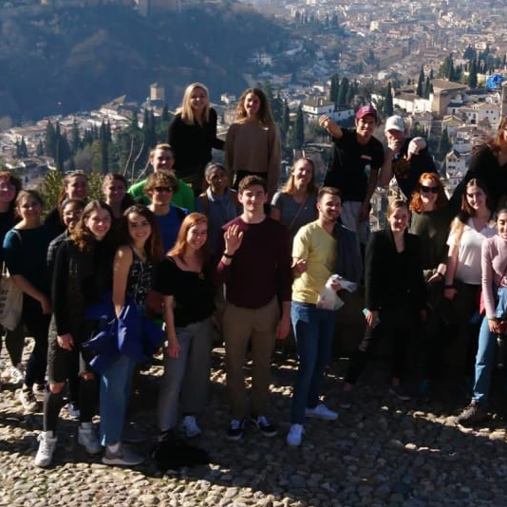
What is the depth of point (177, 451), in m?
4.230
